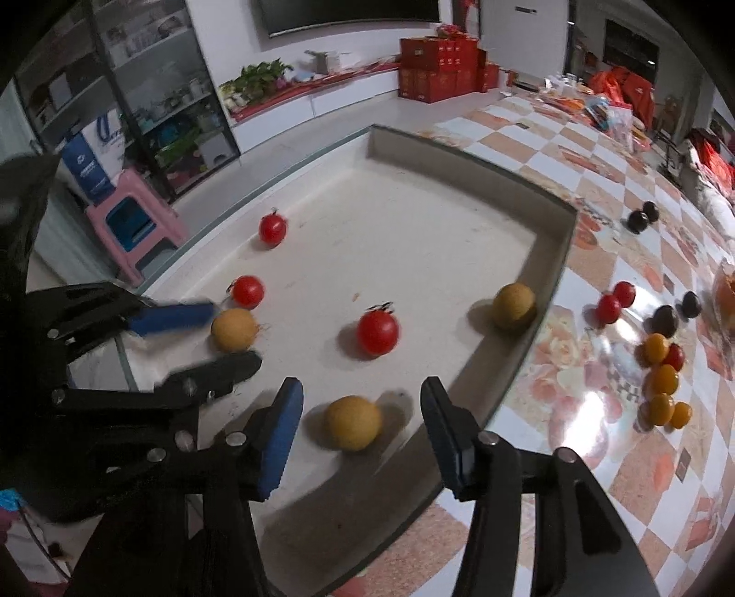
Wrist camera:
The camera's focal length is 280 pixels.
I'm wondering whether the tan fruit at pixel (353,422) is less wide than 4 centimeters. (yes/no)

Yes

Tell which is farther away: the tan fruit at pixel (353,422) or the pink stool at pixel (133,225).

pink stool

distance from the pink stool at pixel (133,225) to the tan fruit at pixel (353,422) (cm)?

147.4

